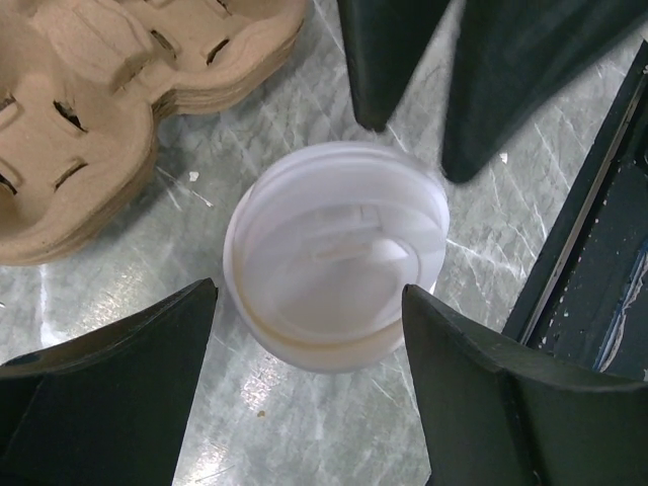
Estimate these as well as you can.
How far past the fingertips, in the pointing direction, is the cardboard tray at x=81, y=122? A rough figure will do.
94 millimeters.
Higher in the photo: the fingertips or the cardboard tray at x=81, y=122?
The cardboard tray at x=81, y=122.
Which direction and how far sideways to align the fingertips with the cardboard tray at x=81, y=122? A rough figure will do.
Left 119 millimeters.
